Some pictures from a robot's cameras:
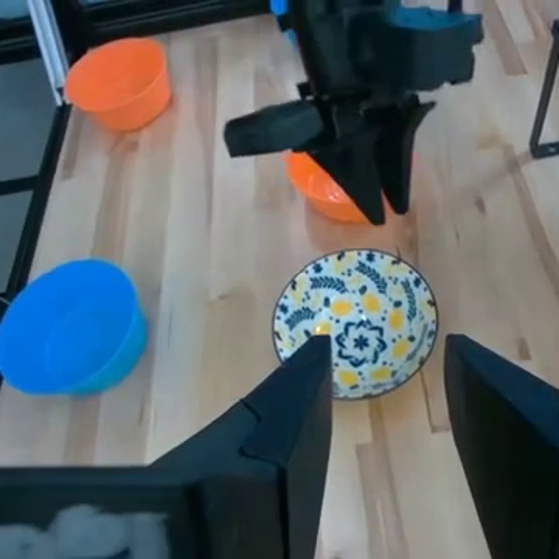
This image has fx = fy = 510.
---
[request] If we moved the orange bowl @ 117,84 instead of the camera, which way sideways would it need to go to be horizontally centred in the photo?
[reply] right
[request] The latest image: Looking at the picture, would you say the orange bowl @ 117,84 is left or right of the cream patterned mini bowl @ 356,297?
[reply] left
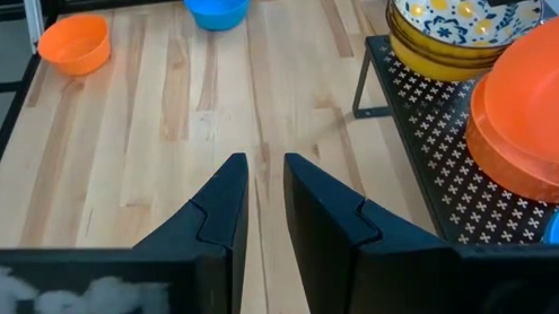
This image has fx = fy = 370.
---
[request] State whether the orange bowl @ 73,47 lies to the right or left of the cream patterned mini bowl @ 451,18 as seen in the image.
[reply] left
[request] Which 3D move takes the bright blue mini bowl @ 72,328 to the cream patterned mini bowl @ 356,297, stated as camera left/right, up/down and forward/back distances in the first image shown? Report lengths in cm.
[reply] right by 25.5 centimetres, up by 3.0 centimetres, back by 3.8 centimetres
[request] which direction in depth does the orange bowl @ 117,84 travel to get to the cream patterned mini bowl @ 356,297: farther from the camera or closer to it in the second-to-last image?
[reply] closer
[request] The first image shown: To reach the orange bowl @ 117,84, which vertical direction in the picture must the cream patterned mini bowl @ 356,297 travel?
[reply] up
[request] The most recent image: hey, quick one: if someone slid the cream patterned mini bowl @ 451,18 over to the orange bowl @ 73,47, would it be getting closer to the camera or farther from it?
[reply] farther
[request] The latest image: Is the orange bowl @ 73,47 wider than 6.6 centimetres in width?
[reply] yes
